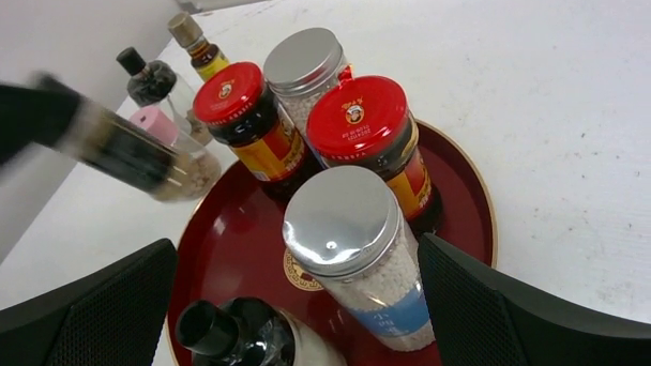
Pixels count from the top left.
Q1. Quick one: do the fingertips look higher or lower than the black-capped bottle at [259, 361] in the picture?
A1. higher

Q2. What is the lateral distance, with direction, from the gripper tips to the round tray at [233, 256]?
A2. 2.8 inches left

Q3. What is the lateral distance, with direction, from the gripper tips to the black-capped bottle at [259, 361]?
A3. 0.9 inches left

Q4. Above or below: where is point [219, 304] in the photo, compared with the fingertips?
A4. below

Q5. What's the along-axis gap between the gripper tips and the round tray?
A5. 5.6 inches

